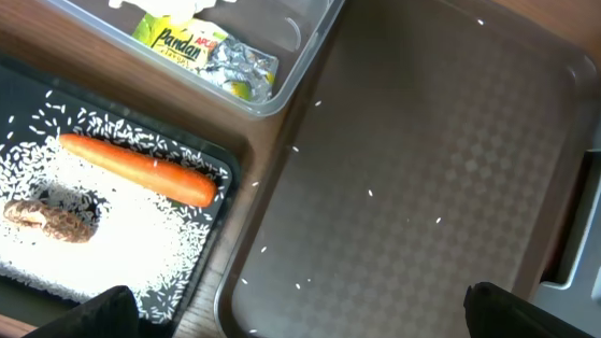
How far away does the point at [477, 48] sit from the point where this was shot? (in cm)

approximately 36.6 centimeters

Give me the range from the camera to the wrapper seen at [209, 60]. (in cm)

approximately 31.4 centimeters

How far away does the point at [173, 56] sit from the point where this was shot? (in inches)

approximately 12.5 inches

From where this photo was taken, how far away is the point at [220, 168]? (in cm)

approximately 32.5 centimeters

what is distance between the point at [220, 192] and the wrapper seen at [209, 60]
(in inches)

approximately 4.7 inches

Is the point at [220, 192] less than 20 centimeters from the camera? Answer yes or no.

no

